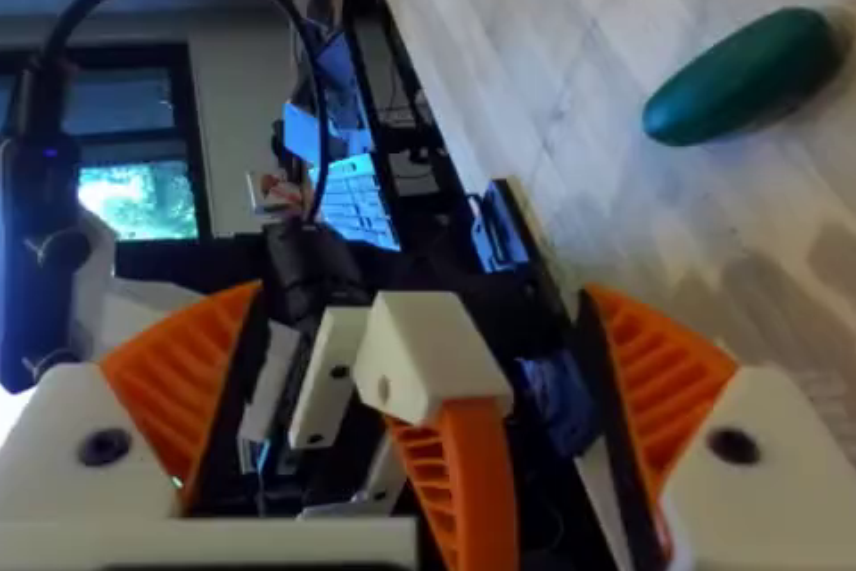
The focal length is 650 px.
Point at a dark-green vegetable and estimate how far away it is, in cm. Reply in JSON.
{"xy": [742, 77], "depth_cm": 23.5}
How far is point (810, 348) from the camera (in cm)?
25.2
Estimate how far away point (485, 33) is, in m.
0.503
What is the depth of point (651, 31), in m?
0.319
